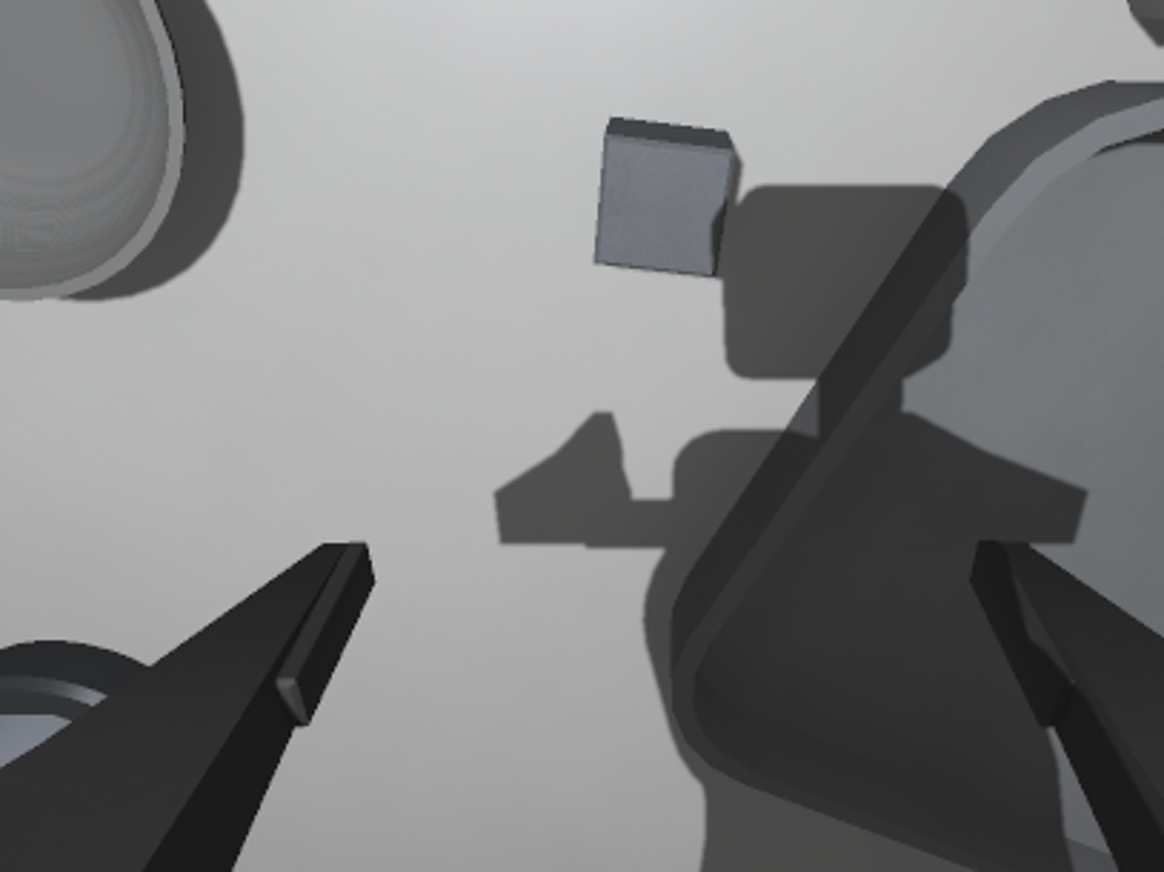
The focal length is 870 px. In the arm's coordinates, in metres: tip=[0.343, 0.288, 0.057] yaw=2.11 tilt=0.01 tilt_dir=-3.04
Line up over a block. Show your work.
Block: pixel (662, 195)
Where the gripper would land: (665, 237)
Offset right in the picture ≈ -0.001 m
Offset up in the picture ≈ 0.009 m
Picture right, in the arm's axes = (cos(yaw), sin(yaw)) = (cos(2.11), sin(2.11)) = (-0.513, 0.858)
Picture up, in the arm's axes = (-sin(yaw), cos(yaw)) = (-0.858, -0.513)
Move = offset right × picture right + offset up × picture up = -0.001 × (-0.513, 0.858) + 0.009 × (-0.858, -0.513) = (-0.007, -0.005) m
Goal = tip + move = (0.343, 0.288) + (-0.007, -0.005) = (0.336, 0.283) m
Distance to move = √((-0.007)² + (-0.005)²) = 0.009 m
Lined up already (within 0.02 m)? 0.009 < 0.02, so yes
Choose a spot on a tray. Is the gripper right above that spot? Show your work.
Tray: pixel (1085, 433)
Where the gripper would land: (665, 237)
Offset right in the picture ≈ 0.118 m
Offset up in the picture ≈ -0.065 m
Picture right, in the arm's axes = (cos(yaw), sin(yaw)) = (cos(2.11), sin(2.11)) = (-0.513, 0.858)
Picture up, in the arm's axes = (-sin(yaw), cos(yaw)) = (-0.858, -0.513)
Move = offset right × picture right + offset up × picture up = 0.118 × (-0.513, 0.858) + (-0.065) × (-0.858, -0.513) = (-0.005, 0.135) m
Goal = tip + move = (0.343, 0.288) + (-0.005, 0.135) = (0.338, 0.423) m
Distance to move = √((-0.005)² + 0.135²) = 0.135 m
Lined up (within 0.02 m)? 0.135 ≥ 0.02, so no
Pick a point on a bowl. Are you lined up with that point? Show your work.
Bowl: pixel (41, 104)
Where the gripper would land: (665, 237)
Offset right in the picture ≈ -0.147 m
Offset up in the picture ≈ 0.027 m
Picture right, in the arm's axes = (cos(yaw), sin(yaw)) = (cos(2.11), sin(2.11)) = (-0.513, 0.858)
Picture up, in the arm's axes = (-sin(yaw), cos(yaw)) = (-0.858, -0.513)
Move = offset right × picture right + offset up × picture up = -0.147 × (-0.513, 0.858) + 0.027 × (-0.858, -0.513) = (0.052, -0.140) m
Goal = tip + move = (0.343, 0.288) + (0.052, -0.140) = (0.395, 0.148) m
Distance to move = √(0.052² + (-0.140)²) = 0.149 m
Lined up (within 0.02 m)? 0.149 ≥ 0.02, so no
